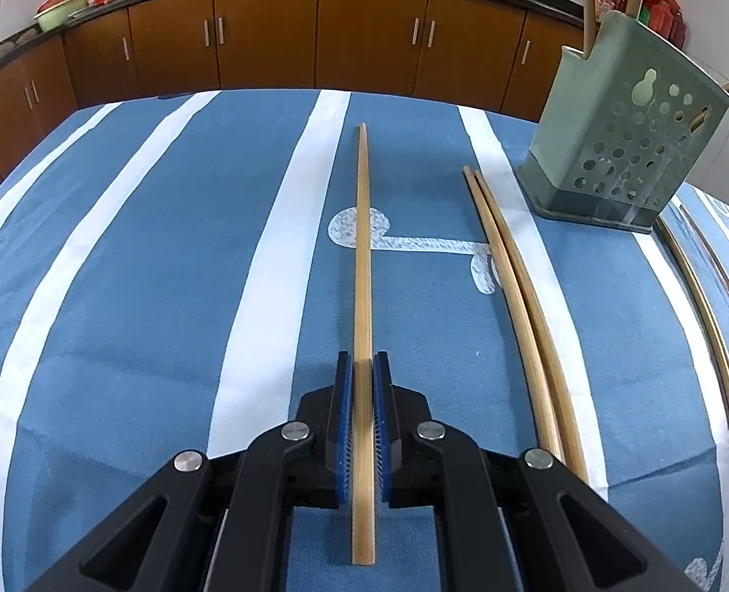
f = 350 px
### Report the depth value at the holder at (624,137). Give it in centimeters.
14.9

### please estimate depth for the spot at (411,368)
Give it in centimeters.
13.5

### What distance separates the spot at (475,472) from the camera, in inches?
2.5

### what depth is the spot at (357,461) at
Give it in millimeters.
109

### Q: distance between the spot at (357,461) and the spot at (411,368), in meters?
0.043

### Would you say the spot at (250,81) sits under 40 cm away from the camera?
no

